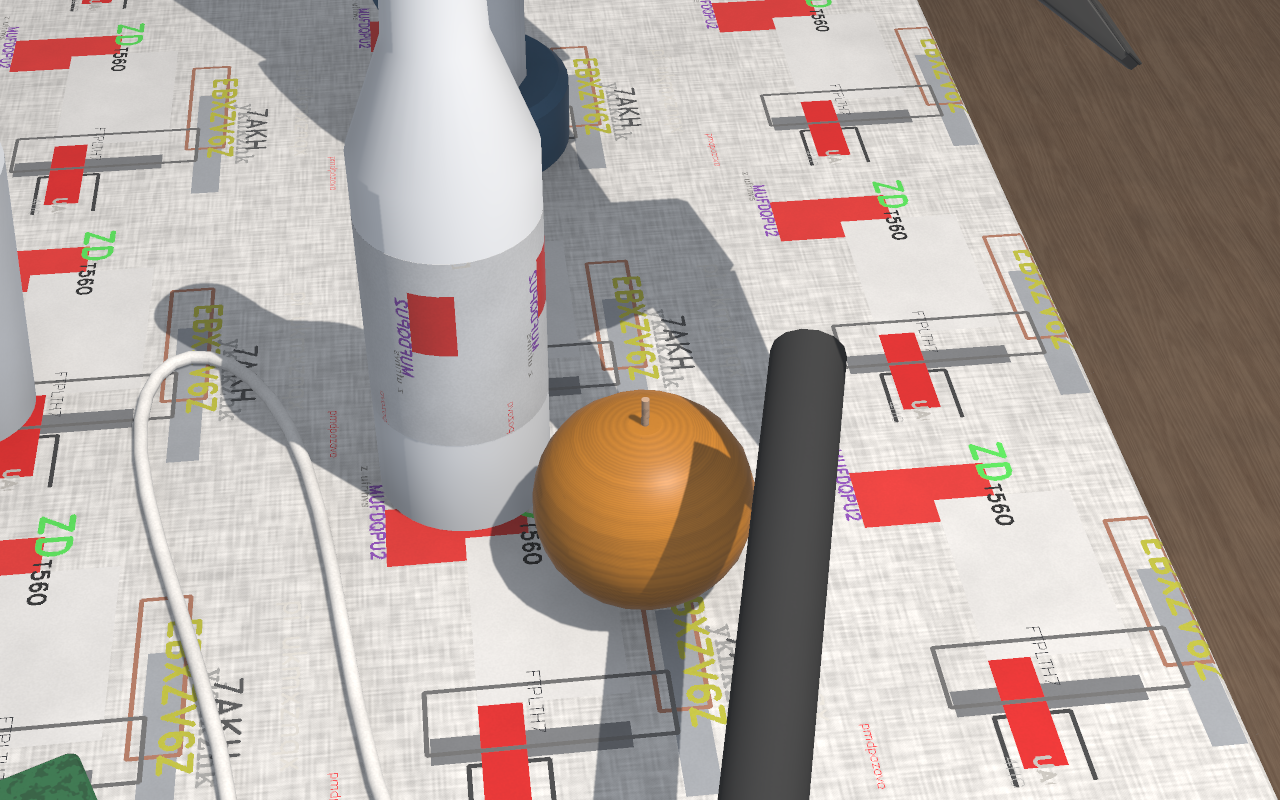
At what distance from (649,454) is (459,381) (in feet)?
0.22

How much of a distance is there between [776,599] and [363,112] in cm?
19.5

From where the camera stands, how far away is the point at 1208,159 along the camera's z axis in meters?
2.24

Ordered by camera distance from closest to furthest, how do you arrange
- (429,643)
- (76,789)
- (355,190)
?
1. (76,789)
2. (355,190)
3. (429,643)

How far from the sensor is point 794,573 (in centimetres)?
48.3

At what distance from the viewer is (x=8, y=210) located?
634 millimetres

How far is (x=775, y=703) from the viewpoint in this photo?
0.46 metres

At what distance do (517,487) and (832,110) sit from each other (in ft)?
0.93

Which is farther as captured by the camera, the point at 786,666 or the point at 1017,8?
the point at 1017,8

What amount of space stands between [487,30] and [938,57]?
1.245ft

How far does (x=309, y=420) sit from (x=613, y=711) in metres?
0.17

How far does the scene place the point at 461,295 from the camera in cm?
57.8

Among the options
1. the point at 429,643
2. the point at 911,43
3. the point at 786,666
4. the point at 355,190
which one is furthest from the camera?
the point at 911,43

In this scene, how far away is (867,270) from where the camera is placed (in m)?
0.76

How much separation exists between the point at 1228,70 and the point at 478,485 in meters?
1.98

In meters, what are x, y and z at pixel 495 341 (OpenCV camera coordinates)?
(-0.045, -0.018, 0.595)

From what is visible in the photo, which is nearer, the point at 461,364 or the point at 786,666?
the point at 786,666

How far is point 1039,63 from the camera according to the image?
7.864ft

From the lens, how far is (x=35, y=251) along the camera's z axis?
2.494ft

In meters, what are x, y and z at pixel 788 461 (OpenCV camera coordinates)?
(0.040, 0.016, 0.505)

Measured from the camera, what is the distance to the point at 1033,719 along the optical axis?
1.930 feet

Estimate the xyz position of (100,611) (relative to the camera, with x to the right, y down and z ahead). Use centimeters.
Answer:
(-17.6, 6.9, 61.8)
